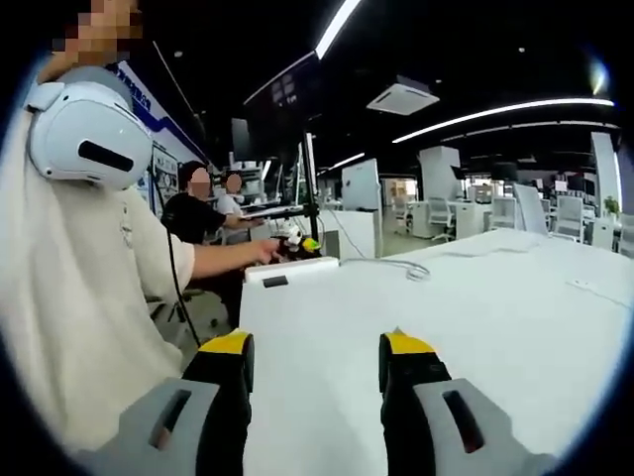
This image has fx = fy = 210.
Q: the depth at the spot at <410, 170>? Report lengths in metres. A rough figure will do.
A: 4.74
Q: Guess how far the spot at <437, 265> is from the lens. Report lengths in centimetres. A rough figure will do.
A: 43
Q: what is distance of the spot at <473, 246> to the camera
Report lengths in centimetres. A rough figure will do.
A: 52
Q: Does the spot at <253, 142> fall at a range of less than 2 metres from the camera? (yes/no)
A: Yes.
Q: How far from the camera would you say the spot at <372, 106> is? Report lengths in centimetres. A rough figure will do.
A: 282
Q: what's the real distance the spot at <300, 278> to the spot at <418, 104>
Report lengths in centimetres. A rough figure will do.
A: 351
